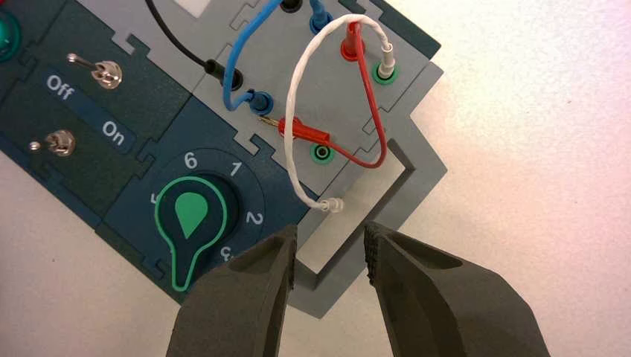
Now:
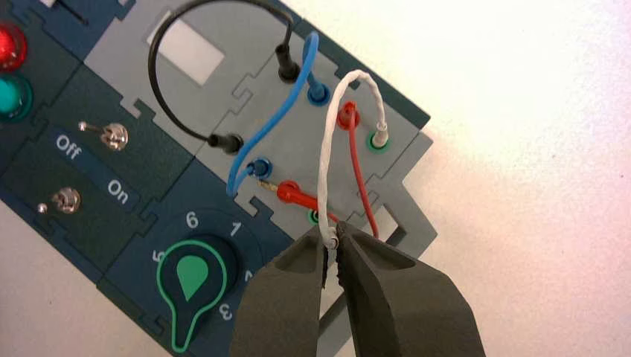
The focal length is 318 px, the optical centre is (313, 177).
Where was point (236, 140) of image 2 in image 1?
[236, 74]
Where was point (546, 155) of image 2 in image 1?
[561, 100]
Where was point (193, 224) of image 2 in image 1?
[192, 165]
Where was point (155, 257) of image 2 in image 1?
[153, 200]
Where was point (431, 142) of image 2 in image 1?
[441, 72]
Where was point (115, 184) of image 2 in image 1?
[110, 124]
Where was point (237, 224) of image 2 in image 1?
[237, 164]
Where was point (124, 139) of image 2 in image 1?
[118, 77]
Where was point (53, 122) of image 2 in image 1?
[42, 61]
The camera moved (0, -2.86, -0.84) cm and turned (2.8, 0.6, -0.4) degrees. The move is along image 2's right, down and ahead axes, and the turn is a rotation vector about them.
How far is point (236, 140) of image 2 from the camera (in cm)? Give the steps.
Same point in image 1: (236, 74)
Lens distortion: small
With the camera's turn undone = (236, 74) rotated by (-2.8, -0.6, 0.4) degrees = (234, 90)
Disparity in y = 90 - 140 = -50 px
Pixels from centre = 90 - 177 = -87 px
Depth = (focal length * move down - pixels from centre * move ahead) / disparity = (318 * (-2.86) - (-87) * (-0.84)) / (-50) = (-909.48 - 73.08) / (-50) = -982.56 / (-50) = 19.7 cm
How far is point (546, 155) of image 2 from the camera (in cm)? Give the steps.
Same point in image 1: (561, 100)
Lens distortion: small
With the camera's turn undone = (561, 100) rotated by (-2.8, -0.6, 0.4) degrees = (554, 118)
Disparity in y = 118 - 155 = -37 px
Pixels from centre = 118 - 177 = -59 px
Depth = (focal length * move down - pixels from centre * move ahead) / disparity = (318 * (-2.86) - (-59) * (-0.84)) / (-37) = (-909.48 - 49.56) / (-37) = -959.04 / (-37) = 25.9 cm
